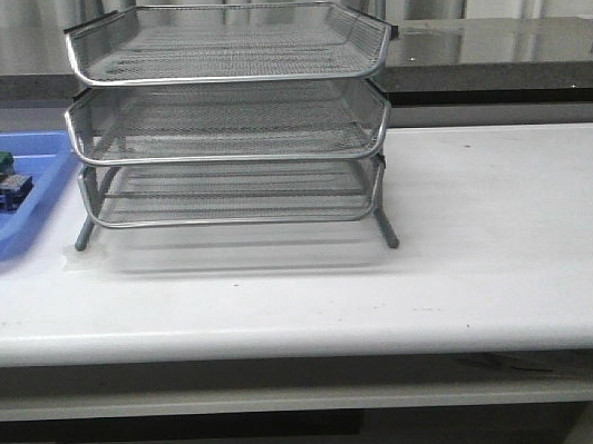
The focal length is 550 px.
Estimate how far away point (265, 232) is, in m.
0.534
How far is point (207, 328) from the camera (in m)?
0.396
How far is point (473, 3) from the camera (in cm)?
135.3
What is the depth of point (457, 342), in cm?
39.1
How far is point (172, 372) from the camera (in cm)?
59.5
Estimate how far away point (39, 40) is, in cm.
142.4
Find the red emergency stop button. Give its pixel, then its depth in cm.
(1, 191), 57.1 cm
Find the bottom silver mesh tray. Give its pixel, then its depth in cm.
(105, 199), 48.9 cm
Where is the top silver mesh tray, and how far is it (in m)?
(217, 31), 0.715 m
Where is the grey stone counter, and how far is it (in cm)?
(449, 56), 140.6 cm
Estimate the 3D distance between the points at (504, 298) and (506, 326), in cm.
3.4
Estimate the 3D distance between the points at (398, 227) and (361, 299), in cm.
13.7
